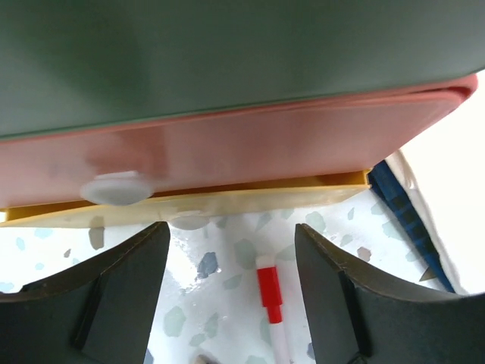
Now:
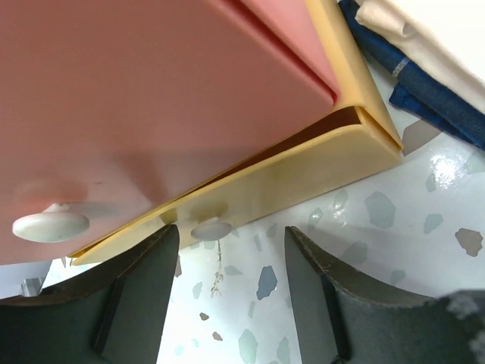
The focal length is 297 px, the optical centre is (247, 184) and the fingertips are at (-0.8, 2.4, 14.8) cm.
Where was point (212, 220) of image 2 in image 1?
[193, 212]
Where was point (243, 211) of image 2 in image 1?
[215, 209]
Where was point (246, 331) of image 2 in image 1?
[175, 307]
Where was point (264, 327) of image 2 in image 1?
[195, 306]
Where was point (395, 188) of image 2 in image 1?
[328, 212]
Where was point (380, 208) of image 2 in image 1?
[315, 223]
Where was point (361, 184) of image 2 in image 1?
[307, 207]
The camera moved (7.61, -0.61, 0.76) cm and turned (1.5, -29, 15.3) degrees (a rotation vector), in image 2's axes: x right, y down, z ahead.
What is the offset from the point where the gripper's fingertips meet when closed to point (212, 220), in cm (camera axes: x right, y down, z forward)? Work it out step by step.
Same point in image 1: (193, 212)
Lens distortion: small
With the camera's turn undone = (193, 212) rotated by (-1.5, 29, -15.3) degrees = (357, 214)
Disparity in x = 357 − 212 = 145 px
Pixels from centre = 357 − 247 = 110 px
Depth = (focal length × move right − pixels from centre × move ahead) / disparity = (297 × 7.61 − 110 × 0.76) / 145 = (2260.17 − 83.6) / 145 = 2176.57 / 145 = 15.0 cm
Right of the camera = (x − centre x) × depth / focal length = (212 − 247) × 15.0 / 297 = -1.8 cm
Down from the camera = (y − centre y) × depth / focal length = (220 − 184) × 15.0 / 297 = 1.8 cm
Offset = (right, down, depth) − fingertips = (-1.8, 1.8, 15.0) − (-0.8, 2.4, 14.8) = (-1.0, -0.6, 0.2) cm
If I closed now, would that point be between the fingertips? maybe
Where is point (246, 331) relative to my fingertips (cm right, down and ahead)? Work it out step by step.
Same point in image 1: (175, 307)
Lens distortion: small
With the camera's turn undone = (175, 307) rotated by (-1.5, 29, -15.3) degrees = (366, 315)
Disparity in x = 366 − 246 = 120 px
Pixels from centre = 366 − 247 = 119 px
Depth = (focal length × move right − pixels from centre × move ahead) / disparity = (297 × 7.61 − 119 × 0.76) / 120 = (2260.17 − 90.44) / 120 = 2169.73 / 120 = 18.1 cm
Right of the camera ≈ 0.0 cm
Down from the camera ≈ 9.1 cm
Offset = (right, down, depth) − fingertips = (0.0, 9.1, 18.1) − (-0.8, 2.4, 14.8) = (0.8, 6.7, 3.3) cm
If I closed now, would that point be between the fingertips? no
